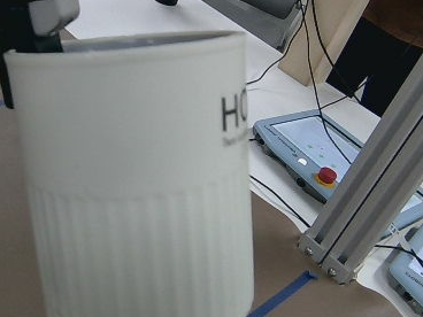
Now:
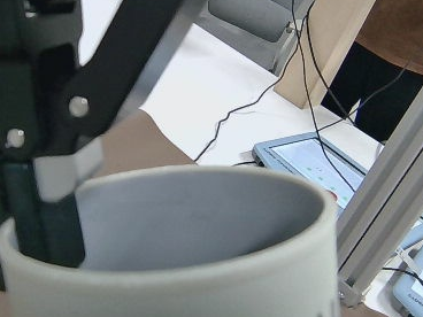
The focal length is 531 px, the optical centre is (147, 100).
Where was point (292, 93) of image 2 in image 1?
[296, 70]
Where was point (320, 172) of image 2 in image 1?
[321, 150]
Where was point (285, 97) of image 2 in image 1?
[289, 74]
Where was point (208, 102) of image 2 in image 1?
hidden
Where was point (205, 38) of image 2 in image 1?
[209, 14]
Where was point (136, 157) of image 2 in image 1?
hidden
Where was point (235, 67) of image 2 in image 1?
hidden
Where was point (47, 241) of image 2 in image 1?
moved
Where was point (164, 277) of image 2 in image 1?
moved
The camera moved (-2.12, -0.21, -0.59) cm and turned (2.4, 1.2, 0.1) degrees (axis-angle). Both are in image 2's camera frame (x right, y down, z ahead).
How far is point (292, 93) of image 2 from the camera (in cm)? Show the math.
In image 1: (296, 70)
Lens distortion: small
With the camera's turn undone = (296, 70) rotated by (-2.4, -1.2, -0.1) degrees = (284, 92)
Shift in x = 284 - 292 = -8 px, too small to triangulate
Depth ≈ 130.8 cm
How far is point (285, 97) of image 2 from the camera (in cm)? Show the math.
In image 1: (289, 74)
Lens distortion: small
With the camera's turn undone = (289, 74) rotated by (-2.4, -1.2, -0.1) degrees = (277, 96)
Shift in x = 277 - 285 = -8 px, too small to triangulate
Depth ≈ 132.1 cm
